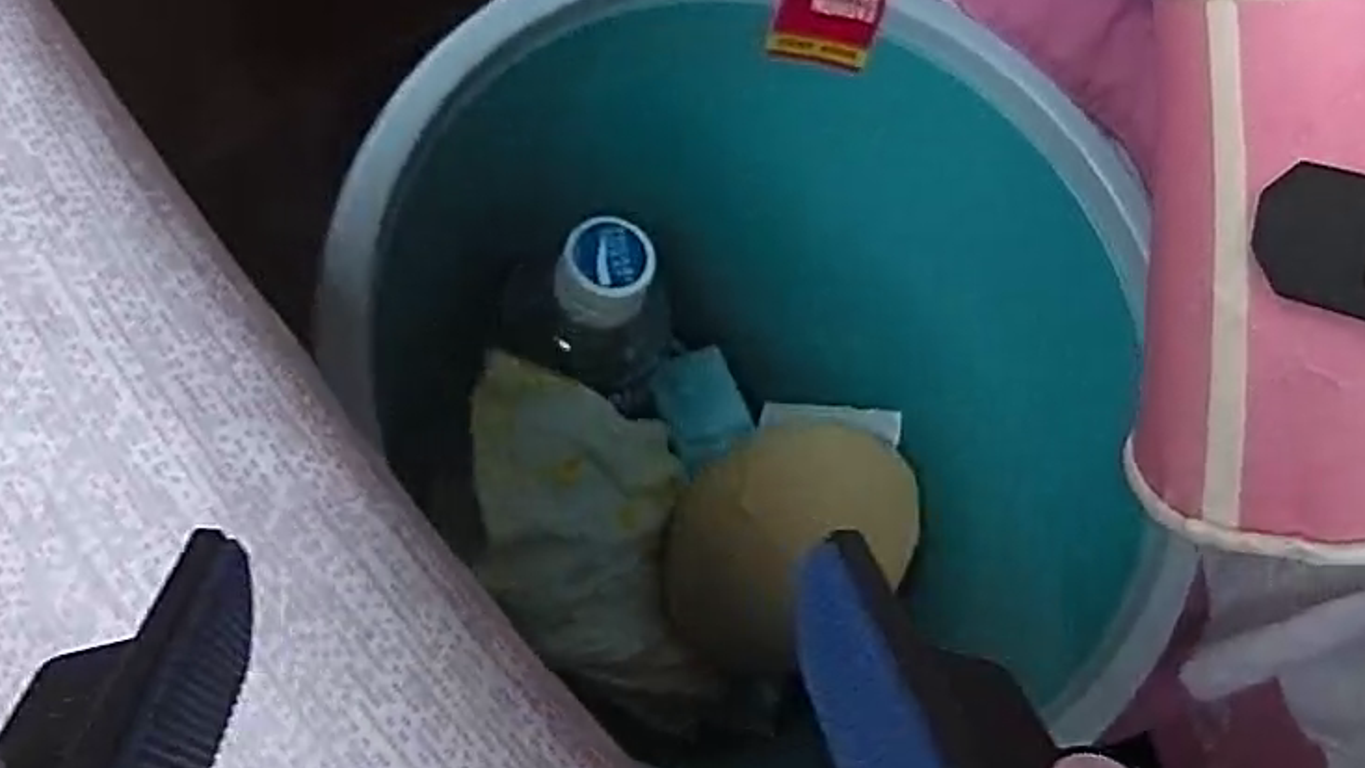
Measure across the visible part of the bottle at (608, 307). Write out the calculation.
Physical size: about 5.2 cm
Edges: (530, 265), (668, 339)
Apparent size = sqrt((668 - 530)^2 + (339 - 265)^2) = 157 px
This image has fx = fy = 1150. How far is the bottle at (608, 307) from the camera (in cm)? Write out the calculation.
Depth = focal length * physical size / apparent size = 1150 * 5.2 / 157 = 38.1 cm
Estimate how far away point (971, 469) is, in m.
0.366
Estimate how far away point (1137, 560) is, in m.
0.259
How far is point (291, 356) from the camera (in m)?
0.186
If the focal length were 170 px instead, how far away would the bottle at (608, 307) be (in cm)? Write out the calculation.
Depth = focal length * physical size / apparent size = 170 * 5.2 / 157 = 5.6 cm
